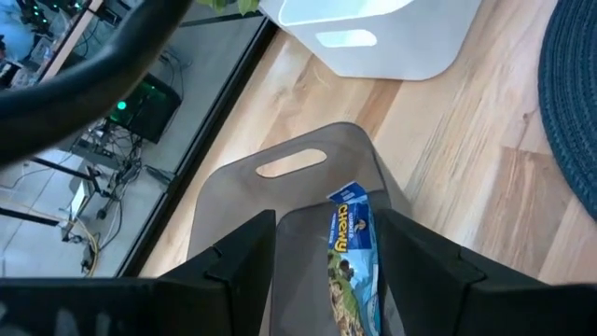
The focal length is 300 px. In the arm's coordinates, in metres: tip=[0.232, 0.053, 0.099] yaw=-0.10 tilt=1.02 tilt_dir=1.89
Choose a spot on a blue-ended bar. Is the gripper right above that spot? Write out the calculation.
Blue-ended bar: at (350, 257)
Where the gripper would land: (416, 278)
Gap right in the image ≈ -0.034 m
Gap up in the image ≈ 0.014 m
Image right, in the arm's axes = (cos(yaw), sin(yaw)) = (cos(-0.10), sin(-0.10)) = (0.995, -0.100)
Image up, in the arm's axes = (-sin(yaw), cos(yaw)) = (0.100, 0.995)
Move = gap right · image right + gap up · image up = -0.034 · (0.995, -0.100) + 0.014 · (0.100, 0.995) = (-0.032, 0.017) m
Target = tip + move = (0.232, 0.053) + (-0.032, 0.017) = (0.200, 0.070) m
Distance to move = √((-0.032)² + 0.017²) = 0.036 m
Lined up (within 0.02 m)? 0.036 ≥ 0.02, so no
